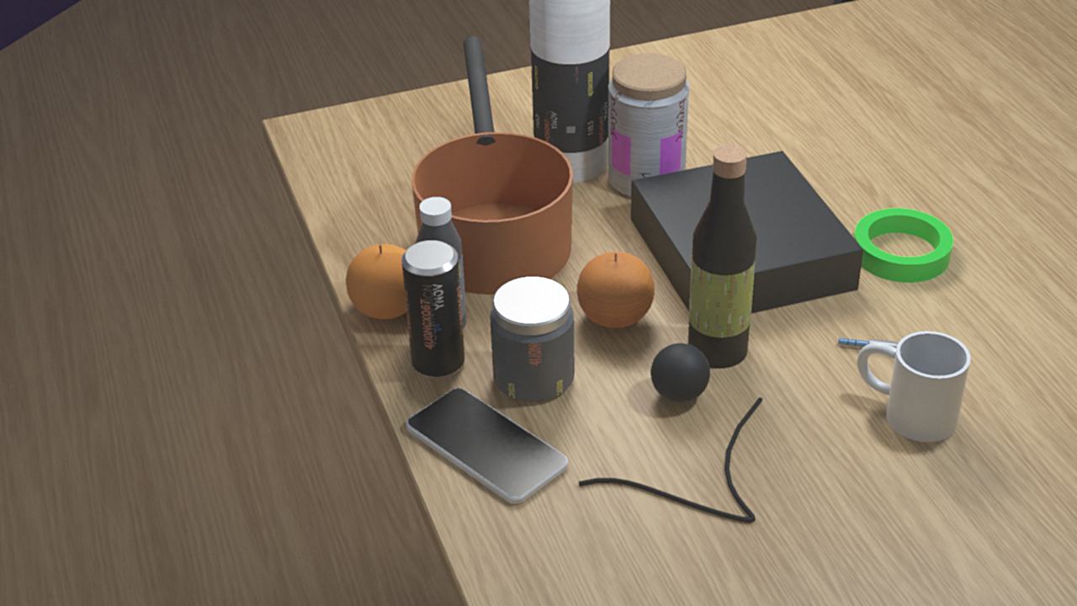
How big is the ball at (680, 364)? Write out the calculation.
Physical span ≈ 5.5 cm
Endpoints: (680, 343), (680, 402)
Apparent span = 402 - 343 = 59 px
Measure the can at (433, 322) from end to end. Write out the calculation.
Physical span ≈ 13.9 cm
Endpoints: (428, 240), (438, 377)
Apparent span = √((438 - 428)² + (377 - 240)²) = 137 px
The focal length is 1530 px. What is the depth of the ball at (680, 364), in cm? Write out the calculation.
Depth = focal length × physical span / apparent span = 1530 × 5.5 / 59 = 142.6 cm
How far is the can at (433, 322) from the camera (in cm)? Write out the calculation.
Depth = focal length × physical span / apparent span = 1530 × 13.9 / 137 = 155.2 cm
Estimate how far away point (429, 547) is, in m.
2.536
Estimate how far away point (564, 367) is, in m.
1.457
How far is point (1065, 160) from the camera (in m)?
1.780
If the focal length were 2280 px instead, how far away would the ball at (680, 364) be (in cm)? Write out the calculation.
Depth = focal length × physical span / apparent span = 2280 × 5.5 / 59 = 212.5 cm
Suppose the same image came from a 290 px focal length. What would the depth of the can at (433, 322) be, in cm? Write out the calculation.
Depth = focal length × physical span / apparent span = 290 × 13.9 / 137 = 29.4 cm
